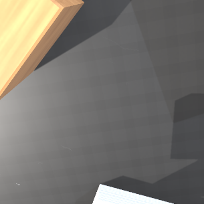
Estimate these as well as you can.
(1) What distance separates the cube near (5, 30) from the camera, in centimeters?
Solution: 6 centimeters
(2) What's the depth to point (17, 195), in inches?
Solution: 5 inches
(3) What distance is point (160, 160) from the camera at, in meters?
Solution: 0.10 meters
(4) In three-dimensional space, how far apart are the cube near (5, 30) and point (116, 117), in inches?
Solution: 2 inches
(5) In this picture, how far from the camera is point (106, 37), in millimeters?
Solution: 86 millimeters
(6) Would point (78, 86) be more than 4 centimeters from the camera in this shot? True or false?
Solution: true
